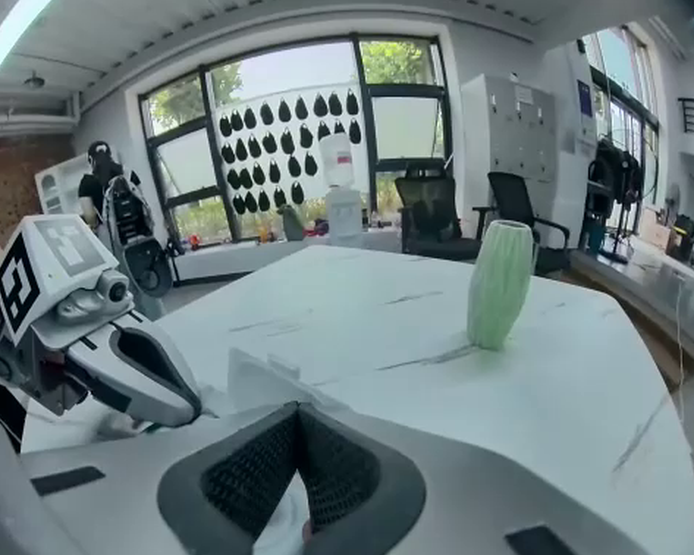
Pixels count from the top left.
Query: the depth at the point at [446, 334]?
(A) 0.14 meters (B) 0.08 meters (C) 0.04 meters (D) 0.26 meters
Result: D
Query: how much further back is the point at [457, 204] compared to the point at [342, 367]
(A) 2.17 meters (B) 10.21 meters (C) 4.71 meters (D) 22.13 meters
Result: A
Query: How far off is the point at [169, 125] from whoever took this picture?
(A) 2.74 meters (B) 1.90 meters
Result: B
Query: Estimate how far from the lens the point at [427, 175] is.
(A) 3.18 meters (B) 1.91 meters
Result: B
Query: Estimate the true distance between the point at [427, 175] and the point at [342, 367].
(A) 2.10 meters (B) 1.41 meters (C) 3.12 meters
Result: A
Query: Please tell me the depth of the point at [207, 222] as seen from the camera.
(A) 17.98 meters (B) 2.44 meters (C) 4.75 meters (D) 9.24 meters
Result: B
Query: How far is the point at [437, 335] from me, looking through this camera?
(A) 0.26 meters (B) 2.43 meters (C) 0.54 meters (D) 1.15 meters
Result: A
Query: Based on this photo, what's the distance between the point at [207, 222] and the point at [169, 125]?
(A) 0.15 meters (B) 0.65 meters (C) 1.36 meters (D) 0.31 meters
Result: C
